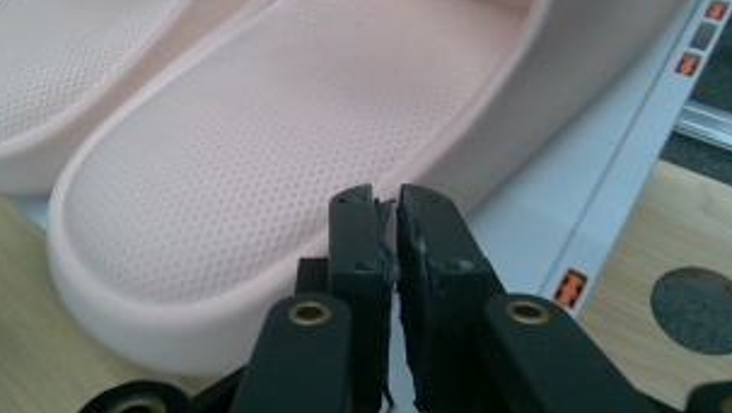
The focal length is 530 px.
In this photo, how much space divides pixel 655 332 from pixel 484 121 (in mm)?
220

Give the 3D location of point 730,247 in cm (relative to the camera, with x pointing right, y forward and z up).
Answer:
(20.6, 30.4, -2.3)

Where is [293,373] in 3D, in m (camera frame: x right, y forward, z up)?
(-0.008, 0.060, -0.019)

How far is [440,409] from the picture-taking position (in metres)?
0.081

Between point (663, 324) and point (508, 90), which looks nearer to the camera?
point (508, 90)

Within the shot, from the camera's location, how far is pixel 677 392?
26.8 centimetres

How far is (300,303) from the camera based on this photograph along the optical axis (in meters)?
0.074

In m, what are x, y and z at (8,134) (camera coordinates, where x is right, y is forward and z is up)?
(-0.107, 0.152, 0.022)

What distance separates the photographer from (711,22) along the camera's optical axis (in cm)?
16.3

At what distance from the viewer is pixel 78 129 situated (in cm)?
15.7

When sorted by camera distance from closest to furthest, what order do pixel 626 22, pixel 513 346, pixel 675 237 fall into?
pixel 513 346
pixel 626 22
pixel 675 237

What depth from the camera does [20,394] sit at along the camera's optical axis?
12.42 inches

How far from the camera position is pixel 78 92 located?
158 mm

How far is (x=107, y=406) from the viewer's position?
57mm

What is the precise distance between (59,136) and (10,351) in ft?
0.831

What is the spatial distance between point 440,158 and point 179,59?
105 millimetres

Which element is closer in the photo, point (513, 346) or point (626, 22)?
point (513, 346)

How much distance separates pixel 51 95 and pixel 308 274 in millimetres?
121

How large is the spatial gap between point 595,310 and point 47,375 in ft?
1.084

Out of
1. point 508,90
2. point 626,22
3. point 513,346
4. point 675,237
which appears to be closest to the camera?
point 513,346

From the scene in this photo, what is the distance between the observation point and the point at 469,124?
0.124m

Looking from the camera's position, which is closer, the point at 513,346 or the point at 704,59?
the point at 513,346
